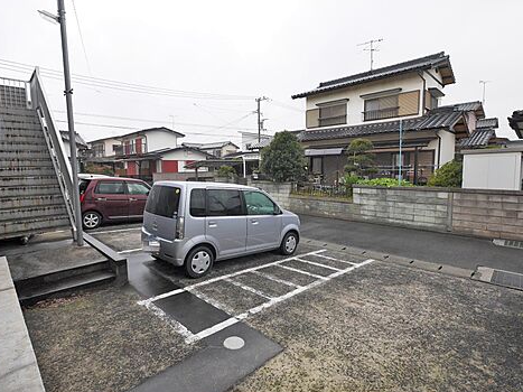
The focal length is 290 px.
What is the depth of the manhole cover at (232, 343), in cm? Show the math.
Edges: (222, 343), (244, 343)
Actual size ≈ 21.9 cm
Apparent size = 244 − 222 = 22 px
Depth = focal length × actual size / apparent size = 290 × 21.9 / 22 = 288.7 cm
